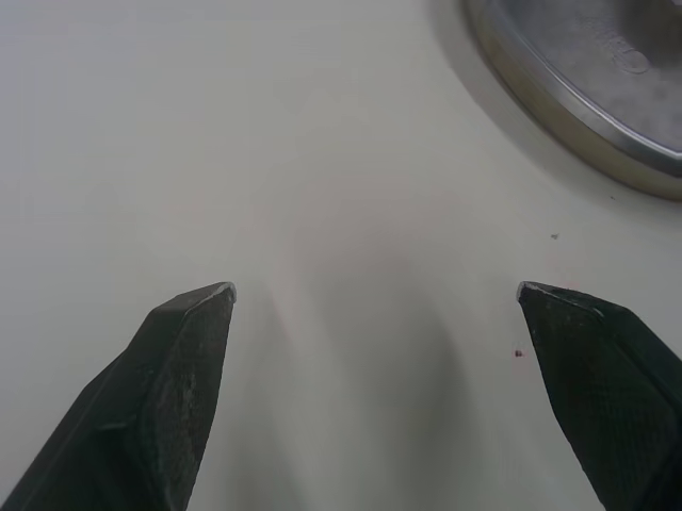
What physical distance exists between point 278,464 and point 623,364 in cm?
8.1

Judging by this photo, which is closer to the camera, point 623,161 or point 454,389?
point 454,389

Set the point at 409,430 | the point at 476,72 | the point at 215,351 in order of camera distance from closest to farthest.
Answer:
the point at 215,351 → the point at 409,430 → the point at 476,72

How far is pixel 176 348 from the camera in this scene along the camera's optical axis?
0.066 metres

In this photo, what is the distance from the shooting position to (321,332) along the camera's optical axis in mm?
121

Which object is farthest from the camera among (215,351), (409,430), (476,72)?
(476,72)

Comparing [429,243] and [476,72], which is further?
[476,72]

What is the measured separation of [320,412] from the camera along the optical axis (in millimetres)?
112

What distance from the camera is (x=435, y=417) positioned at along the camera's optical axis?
11.3 cm

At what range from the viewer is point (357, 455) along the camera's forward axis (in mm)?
109

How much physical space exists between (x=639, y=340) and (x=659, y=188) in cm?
10.7

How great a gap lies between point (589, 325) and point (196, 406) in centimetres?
7.1

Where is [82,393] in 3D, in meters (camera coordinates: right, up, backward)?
(-0.037, -0.020, -0.060)

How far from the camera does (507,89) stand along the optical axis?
160mm

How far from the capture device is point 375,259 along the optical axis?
0.425 feet

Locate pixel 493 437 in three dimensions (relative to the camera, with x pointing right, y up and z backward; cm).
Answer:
(4.0, -4.8, -10.9)

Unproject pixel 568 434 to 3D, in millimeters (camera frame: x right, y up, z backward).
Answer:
(43, -34, -79)

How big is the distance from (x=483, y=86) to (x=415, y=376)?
0.112 metres

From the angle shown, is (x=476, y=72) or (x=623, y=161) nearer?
(x=623, y=161)

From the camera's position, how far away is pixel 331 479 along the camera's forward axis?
0.106m

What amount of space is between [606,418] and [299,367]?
7.3 centimetres

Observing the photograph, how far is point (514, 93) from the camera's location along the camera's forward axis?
16.0 centimetres
